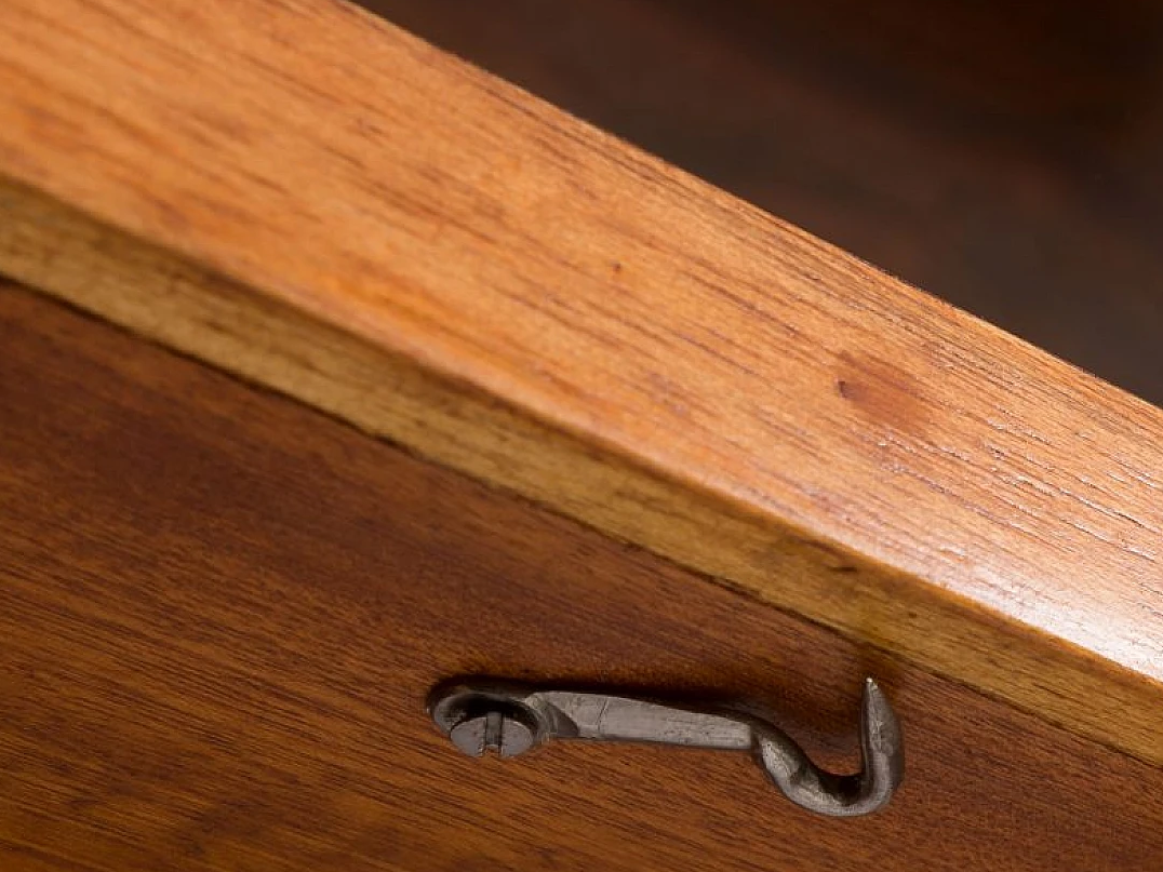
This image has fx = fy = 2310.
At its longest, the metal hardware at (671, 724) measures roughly 40 mm.
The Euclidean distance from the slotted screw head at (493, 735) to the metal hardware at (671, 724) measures 15 mm.
